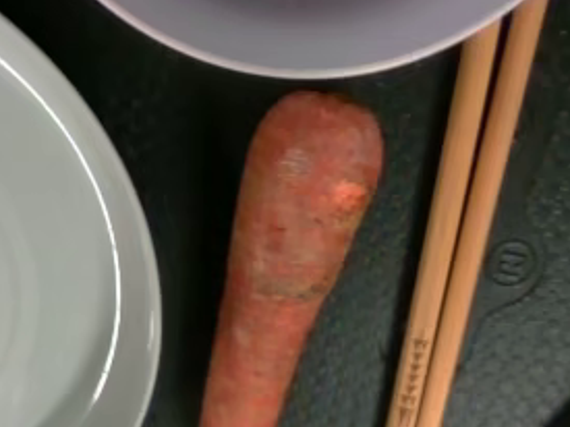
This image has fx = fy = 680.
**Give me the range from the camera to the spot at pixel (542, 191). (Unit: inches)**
The spot at pixel (542, 191) sits about 7.5 in away.

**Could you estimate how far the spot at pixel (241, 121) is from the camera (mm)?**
The spot at pixel (241, 121) sits about 177 mm away.

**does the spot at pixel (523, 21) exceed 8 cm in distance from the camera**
yes

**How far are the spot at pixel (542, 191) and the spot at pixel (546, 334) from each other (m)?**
Close to 0.044 m.

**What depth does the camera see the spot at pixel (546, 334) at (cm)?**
That's 20.3 cm.

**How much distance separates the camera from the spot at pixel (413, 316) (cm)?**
The spot at pixel (413, 316) sits about 19.3 cm away.

